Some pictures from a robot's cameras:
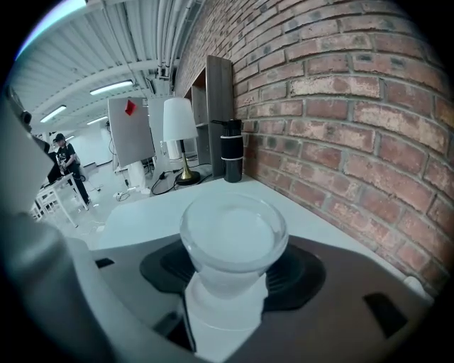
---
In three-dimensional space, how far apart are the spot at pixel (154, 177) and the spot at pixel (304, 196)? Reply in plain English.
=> The spot at pixel (154, 177) and the spot at pixel (304, 196) are 76cm apart.
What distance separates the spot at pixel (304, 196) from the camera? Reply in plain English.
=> Along the camera's viewing axis, the spot at pixel (304, 196) is 29cm out.
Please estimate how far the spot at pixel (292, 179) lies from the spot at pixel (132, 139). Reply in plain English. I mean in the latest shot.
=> The distance separating the spot at pixel (292, 179) and the spot at pixel (132, 139) is roughly 172cm.
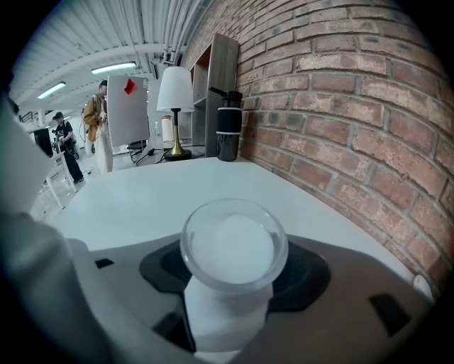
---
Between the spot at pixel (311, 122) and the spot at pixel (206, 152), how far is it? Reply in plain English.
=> distance from the spot at pixel (206, 152) to the spot at pixel (311, 122) is roughly 42cm
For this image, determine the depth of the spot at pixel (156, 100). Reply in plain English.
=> The distance from the camera to the spot at pixel (156, 100) is 106cm.
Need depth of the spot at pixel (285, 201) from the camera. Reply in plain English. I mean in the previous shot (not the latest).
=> The spot at pixel (285, 201) has a depth from the camera of 33cm.
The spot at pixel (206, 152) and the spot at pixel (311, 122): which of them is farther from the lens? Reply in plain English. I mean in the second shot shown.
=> Of the two, the spot at pixel (206, 152) and the spot at pixel (311, 122), the farther is the spot at pixel (206, 152).
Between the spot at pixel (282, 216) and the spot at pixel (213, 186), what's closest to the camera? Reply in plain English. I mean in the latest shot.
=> Between the spot at pixel (282, 216) and the spot at pixel (213, 186), the one more in the foreground is the spot at pixel (282, 216).
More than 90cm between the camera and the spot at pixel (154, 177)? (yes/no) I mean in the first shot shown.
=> No.
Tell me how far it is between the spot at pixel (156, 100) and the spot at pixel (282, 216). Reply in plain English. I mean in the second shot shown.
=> Measured point to point, the spot at pixel (156, 100) and the spot at pixel (282, 216) are 178cm apart.
